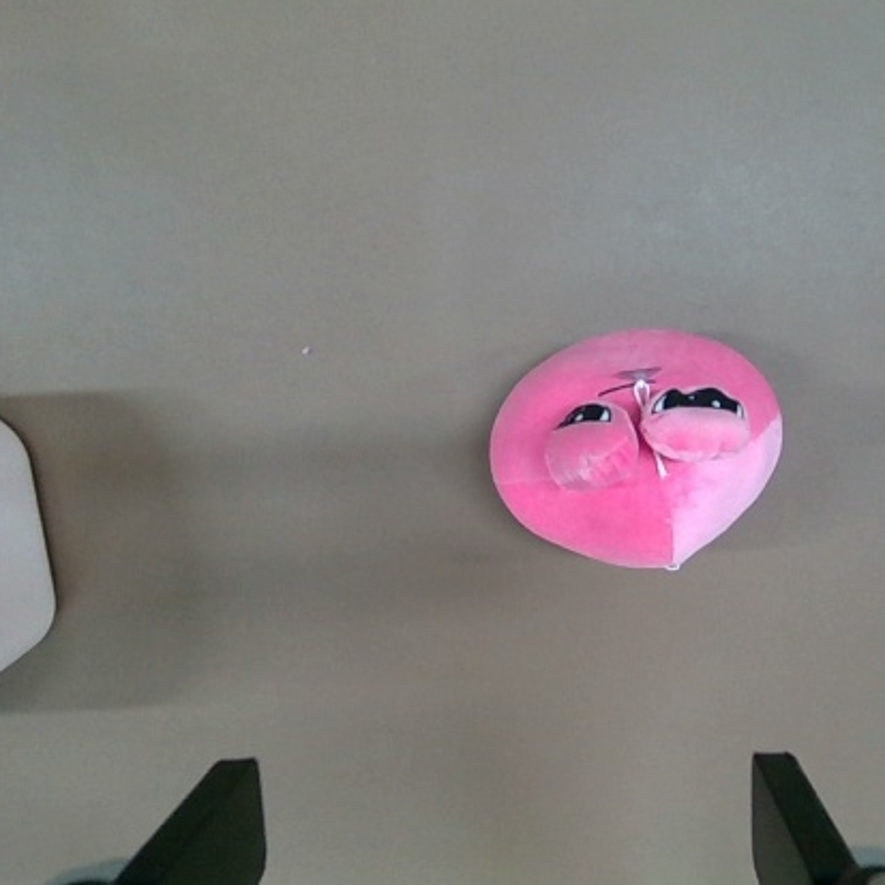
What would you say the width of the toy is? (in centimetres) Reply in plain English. Close to 18.1 cm.
